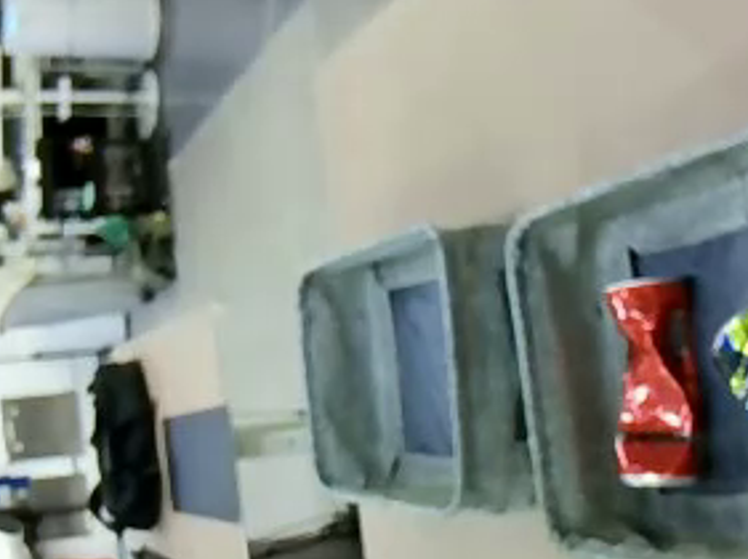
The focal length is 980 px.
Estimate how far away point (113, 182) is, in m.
5.395
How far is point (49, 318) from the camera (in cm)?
561.3
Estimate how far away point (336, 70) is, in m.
1.043
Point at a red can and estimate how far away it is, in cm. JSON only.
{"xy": [650, 310], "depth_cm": 56.8}
